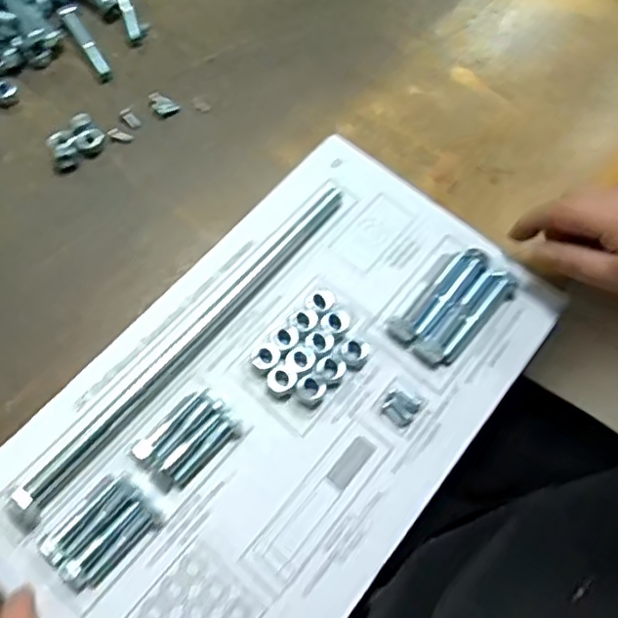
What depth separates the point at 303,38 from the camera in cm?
49.8

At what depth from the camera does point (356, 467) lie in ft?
1.195

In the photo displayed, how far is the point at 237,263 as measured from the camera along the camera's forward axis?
403 mm

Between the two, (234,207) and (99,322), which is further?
(234,207)

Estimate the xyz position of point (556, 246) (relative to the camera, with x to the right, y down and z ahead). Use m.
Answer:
(0.146, -0.039, 0.394)

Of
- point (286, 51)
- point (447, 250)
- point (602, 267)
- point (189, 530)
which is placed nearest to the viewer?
point (189, 530)

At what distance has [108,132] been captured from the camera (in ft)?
1.412

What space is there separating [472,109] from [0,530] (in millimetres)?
419

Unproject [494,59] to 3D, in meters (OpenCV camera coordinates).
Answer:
(0.150, -0.204, 0.515)

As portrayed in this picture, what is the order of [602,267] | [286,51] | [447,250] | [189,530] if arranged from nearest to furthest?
[189,530] → [602,267] → [447,250] → [286,51]

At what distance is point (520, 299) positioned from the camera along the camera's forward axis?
0.415 metres

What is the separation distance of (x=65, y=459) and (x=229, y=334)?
11.3cm

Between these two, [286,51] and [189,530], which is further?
[286,51]

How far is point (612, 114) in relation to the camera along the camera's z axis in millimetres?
507

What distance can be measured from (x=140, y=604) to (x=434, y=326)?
220mm

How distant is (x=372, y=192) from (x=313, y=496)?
0.199 meters

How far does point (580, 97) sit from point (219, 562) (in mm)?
426

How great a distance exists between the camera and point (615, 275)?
0.369 metres

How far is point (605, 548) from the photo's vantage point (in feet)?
0.784

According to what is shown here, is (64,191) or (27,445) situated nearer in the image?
(27,445)

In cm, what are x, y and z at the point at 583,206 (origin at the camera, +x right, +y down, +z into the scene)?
(15.6, -6.0, 37.9)

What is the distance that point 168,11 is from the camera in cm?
48.5

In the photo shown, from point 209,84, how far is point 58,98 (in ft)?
0.370
